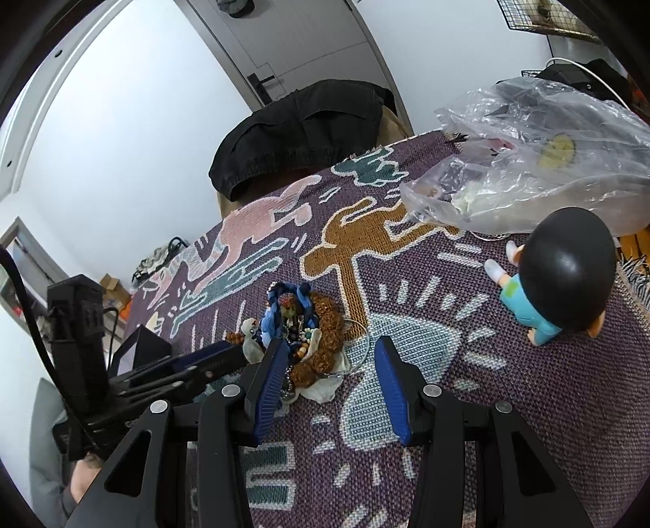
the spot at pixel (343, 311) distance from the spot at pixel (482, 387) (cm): 13
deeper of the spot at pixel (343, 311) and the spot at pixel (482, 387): spot at pixel (343, 311)
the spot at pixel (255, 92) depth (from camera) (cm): 115
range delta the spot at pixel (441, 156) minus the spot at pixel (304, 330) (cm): 11
